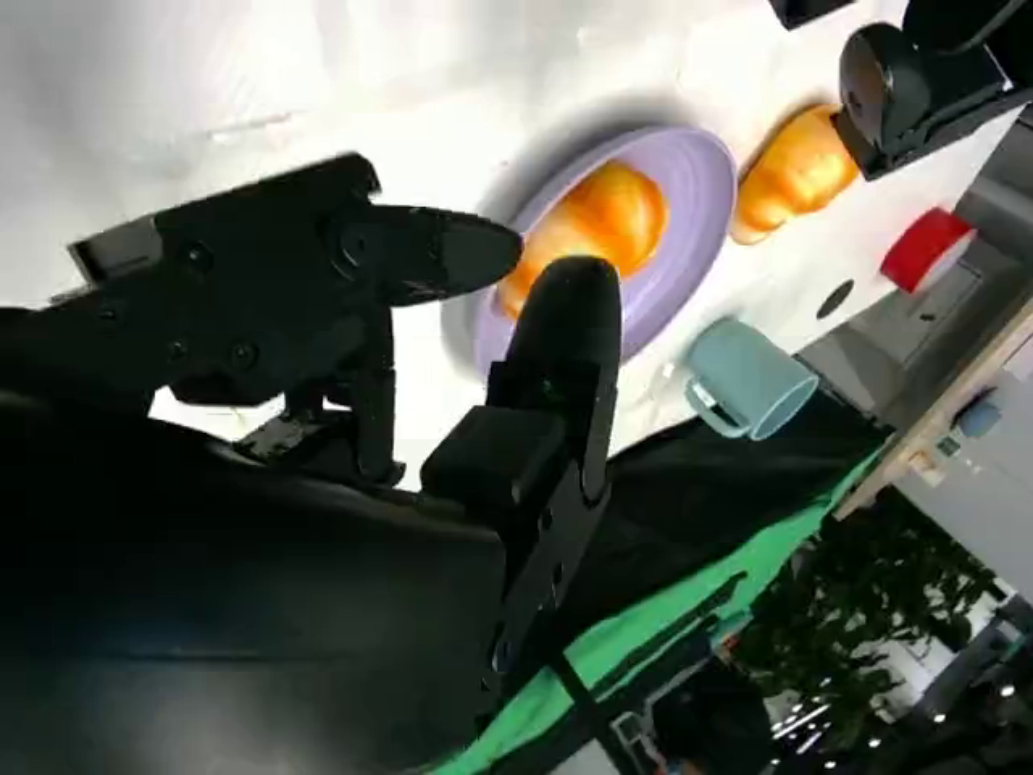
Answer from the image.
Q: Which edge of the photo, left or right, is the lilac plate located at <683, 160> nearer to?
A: Right
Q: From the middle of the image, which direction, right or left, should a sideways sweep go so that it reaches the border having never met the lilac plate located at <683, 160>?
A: Left
